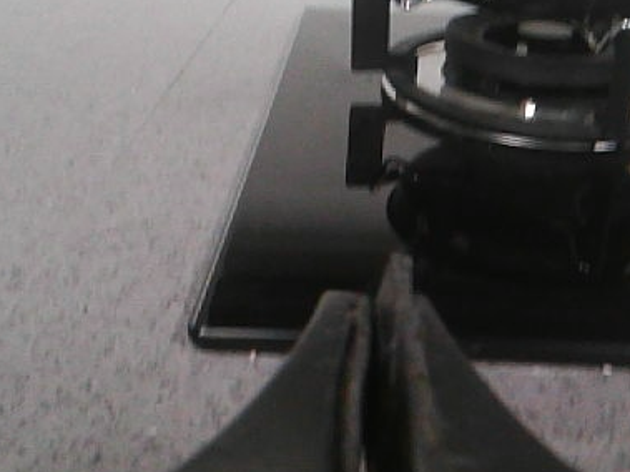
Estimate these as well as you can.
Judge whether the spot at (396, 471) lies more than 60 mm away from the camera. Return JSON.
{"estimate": true}
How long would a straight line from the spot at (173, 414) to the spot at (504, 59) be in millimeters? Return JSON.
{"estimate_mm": 255}
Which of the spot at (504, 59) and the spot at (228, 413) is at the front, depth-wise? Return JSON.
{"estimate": "spot at (228, 413)"}
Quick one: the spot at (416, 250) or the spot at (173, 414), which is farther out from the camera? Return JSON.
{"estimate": "spot at (416, 250)"}
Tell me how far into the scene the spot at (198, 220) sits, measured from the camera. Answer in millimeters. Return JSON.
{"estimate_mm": 326}
